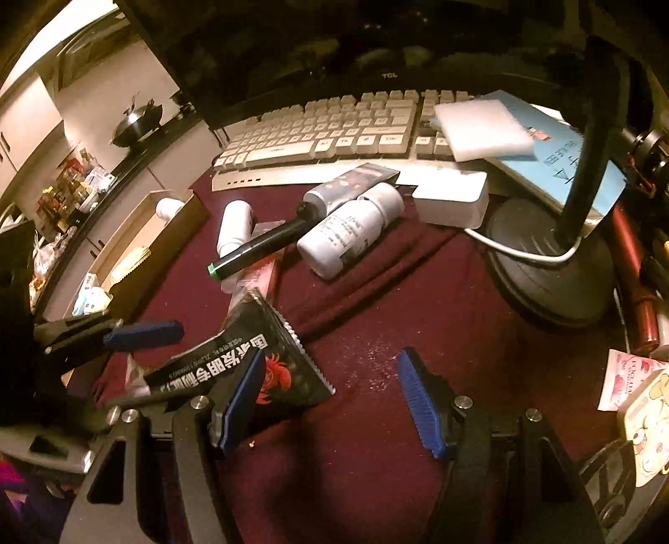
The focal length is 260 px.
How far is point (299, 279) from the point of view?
0.188 meters

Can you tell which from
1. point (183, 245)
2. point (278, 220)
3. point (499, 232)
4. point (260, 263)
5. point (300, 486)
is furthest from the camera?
point (183, 245)

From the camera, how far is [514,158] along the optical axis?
14.0 centimetres

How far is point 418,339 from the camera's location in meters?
0.136

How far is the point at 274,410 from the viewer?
127 millimetres

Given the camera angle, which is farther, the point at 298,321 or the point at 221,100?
the point at 221,100

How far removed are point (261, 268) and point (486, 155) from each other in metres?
0.190

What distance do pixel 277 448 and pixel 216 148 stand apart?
1.302 metres

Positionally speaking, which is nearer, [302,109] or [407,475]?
[407,475]

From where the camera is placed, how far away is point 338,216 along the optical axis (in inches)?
6.53

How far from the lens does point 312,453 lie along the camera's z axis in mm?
117

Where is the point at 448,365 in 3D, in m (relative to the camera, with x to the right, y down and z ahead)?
(0.062, 0.043, 0.123)

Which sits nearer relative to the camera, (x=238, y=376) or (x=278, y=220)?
(x=238, y=376)

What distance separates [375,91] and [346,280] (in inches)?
10.32

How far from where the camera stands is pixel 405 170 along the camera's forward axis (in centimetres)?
21.4

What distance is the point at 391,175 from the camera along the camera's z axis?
206 mm

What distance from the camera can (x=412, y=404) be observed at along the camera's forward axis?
0.290 ft

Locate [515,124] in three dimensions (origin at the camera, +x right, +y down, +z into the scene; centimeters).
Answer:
(14.7, -12.8, 13.7)

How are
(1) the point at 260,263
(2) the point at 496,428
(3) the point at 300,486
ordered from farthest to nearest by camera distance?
(1) the point at 260,263, (3) the point at 300,486, (2) the point at 496,428

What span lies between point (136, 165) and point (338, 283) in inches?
43.08

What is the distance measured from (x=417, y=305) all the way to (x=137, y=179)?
3.735 ft

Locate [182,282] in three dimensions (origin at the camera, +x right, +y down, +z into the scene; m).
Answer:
(-0.156, -0.002, 0.238)

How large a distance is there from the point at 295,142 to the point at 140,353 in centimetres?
29.0
